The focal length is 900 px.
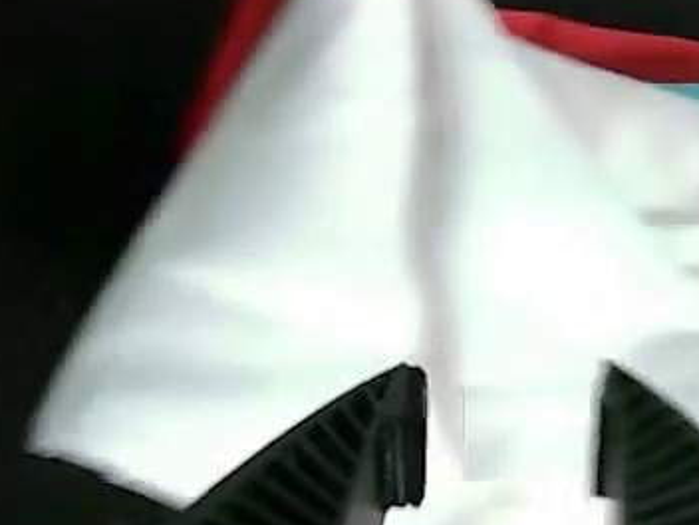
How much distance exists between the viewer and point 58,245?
0.926 ft

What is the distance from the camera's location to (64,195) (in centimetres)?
28.4

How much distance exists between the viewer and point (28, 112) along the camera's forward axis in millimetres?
286

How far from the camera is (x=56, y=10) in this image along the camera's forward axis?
29.0 cm

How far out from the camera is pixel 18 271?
11.04 inches

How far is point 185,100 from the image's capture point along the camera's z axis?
11.42 inches

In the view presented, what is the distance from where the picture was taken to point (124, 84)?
0.948 feet

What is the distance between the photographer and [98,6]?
29.1 centimetres

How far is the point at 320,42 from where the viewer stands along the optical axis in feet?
0.791
